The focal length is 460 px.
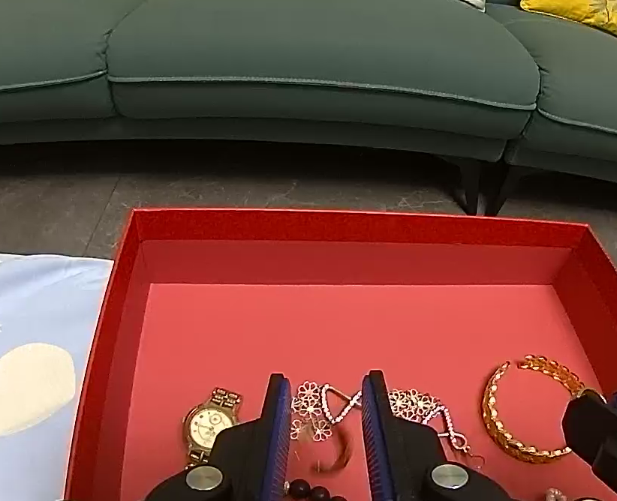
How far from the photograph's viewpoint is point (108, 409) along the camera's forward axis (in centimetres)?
15.4

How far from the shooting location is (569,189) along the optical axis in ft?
3.541

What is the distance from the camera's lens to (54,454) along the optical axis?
0.527ft

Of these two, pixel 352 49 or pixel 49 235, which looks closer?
pixel 352 49

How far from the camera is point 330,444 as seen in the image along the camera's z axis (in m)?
0.180

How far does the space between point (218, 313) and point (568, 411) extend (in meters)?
0.161

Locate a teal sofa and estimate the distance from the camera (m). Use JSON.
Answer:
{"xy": [251, 34], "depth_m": 0.645}

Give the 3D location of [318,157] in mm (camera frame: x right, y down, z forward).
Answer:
(22, -213, 1048)

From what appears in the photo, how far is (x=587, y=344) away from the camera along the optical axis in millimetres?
220

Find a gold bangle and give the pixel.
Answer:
(515,425)

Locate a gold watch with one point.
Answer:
[206, 425]

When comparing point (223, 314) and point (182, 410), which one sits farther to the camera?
point (223, 314)

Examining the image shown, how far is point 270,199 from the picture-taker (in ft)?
3.052

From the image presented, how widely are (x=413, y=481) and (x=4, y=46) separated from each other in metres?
0.860

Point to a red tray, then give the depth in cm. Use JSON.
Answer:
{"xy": [355, 227], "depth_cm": 21.9}

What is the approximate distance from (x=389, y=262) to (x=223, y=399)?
0.109 meters

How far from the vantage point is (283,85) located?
658 millimetres

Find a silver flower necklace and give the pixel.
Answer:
[326,405]

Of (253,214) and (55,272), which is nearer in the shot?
(253,214)

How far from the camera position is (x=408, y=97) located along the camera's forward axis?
67.4 centimetres

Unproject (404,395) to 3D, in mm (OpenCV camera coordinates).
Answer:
(43, 65, 198)

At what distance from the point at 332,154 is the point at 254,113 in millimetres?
389
